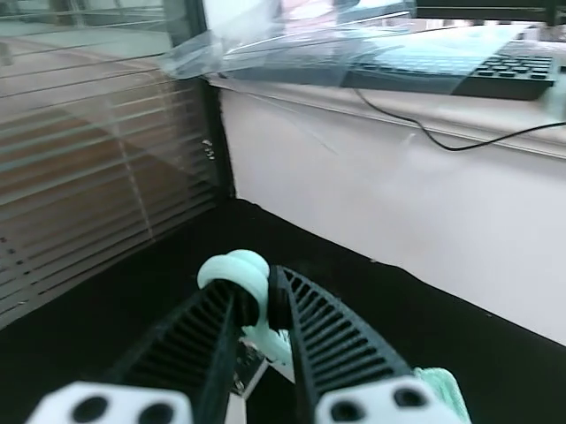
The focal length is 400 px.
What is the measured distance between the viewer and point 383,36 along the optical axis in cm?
56.0

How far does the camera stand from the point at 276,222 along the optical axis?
789 millimetres

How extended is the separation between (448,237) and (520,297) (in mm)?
106

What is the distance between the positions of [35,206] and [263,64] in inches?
15.75

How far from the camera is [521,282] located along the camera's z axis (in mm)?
475

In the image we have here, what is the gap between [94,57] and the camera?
604mm

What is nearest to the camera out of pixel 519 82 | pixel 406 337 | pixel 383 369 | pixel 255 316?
pixel 383 369

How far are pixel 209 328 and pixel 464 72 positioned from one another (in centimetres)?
40.8

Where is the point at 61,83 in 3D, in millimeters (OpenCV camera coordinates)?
(-314, -177, 582)

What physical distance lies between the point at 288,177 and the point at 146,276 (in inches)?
11.76

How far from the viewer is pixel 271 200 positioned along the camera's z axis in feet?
2.52

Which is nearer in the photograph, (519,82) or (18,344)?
(519,82)

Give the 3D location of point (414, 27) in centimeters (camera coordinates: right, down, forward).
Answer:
(18.9, -24.9, 56.4)

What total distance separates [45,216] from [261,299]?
2.012 ft

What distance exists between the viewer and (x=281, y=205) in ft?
2.46

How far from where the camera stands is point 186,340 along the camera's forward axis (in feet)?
0.31

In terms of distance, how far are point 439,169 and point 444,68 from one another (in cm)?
11.4

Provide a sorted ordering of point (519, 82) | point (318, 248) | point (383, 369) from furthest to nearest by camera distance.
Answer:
point (318, 248), point (519, 82), point (383, 369)

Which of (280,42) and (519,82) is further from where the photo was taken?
(280,42)

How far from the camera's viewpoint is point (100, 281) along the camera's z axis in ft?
2.28

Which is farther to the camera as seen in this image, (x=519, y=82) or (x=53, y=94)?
(x=53, y=94)

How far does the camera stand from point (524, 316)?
0.49 metres

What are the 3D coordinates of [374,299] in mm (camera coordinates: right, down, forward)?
(139, 137, 583)
